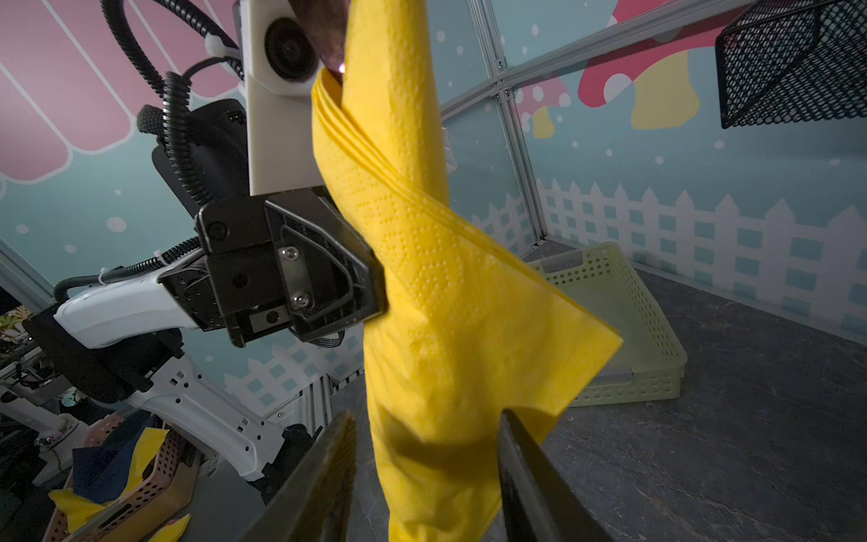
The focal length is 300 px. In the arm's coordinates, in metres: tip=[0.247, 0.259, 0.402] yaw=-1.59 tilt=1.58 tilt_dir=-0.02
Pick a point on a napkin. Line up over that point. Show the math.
Napkin: pixel (446, 329)
Spot straight below the gripper: (422, 432)
Offset right in the picture ≈ 0.021 m
Offset up in the picture ≈ -0.003 m
Picture right, in the arm's axes = (cos(yaw), sin(yaw)) = (cos(-1.59), sin(-1.59)) = (-0.019, -1.000)
Picture up, in the arm's axes = (-sin(yaw), cos(yaw)) = (1.000, -0.019)
Move = offset right * picture right + offset up * picture up = 0.021 * (-0.019, -1.000) + (-0.003) * (1.000, -0.019) = (-0.003, -0.021) m
Goal = tip + move = (0.247, 0.259) + (-0.003, -0.021) = (0.244, 0.238) m
Distance to move = sqrt((-0.003)^2 + (-0.021)^2) = 0.021 m
Lined up already (within 0.02 m)? 0.021 >= 0.02, so no
